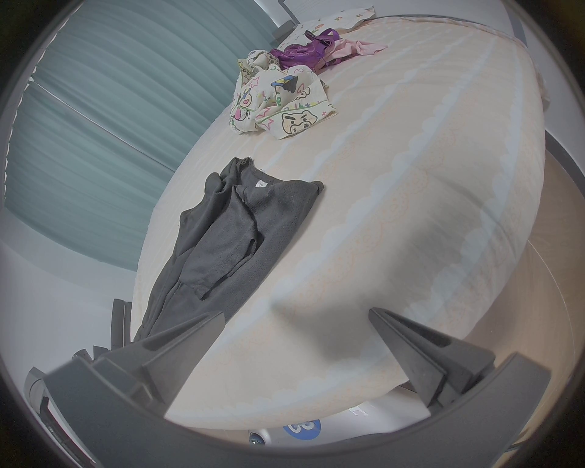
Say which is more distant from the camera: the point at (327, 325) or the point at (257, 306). The point at (257, 306)
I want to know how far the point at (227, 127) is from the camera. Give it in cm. 49.7 centimeters
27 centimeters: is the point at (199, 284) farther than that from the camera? No
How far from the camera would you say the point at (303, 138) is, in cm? 19.3 centimeters
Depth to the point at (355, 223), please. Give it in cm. 11.2 centimeters
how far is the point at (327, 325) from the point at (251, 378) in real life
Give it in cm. 9.1 centimeters
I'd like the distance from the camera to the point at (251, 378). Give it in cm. 10.9 centimeters
